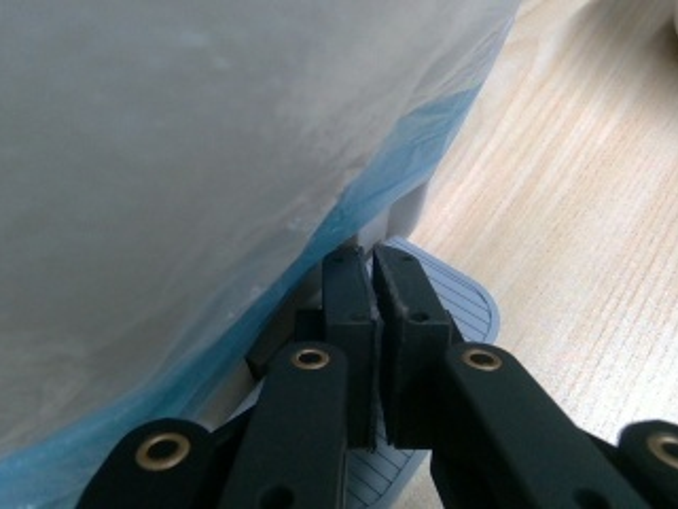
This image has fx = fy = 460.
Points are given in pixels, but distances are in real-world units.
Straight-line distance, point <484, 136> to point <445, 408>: 13.2 centimeters.
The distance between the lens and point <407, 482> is 10.0 centimeters.
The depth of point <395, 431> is 7.7 centimeters.
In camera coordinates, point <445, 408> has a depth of 6.8 centimeters.
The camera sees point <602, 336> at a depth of 12.3 centimeters.
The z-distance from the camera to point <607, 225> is 14.7 centimeters.
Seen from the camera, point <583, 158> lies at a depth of 16.6 centimeters.
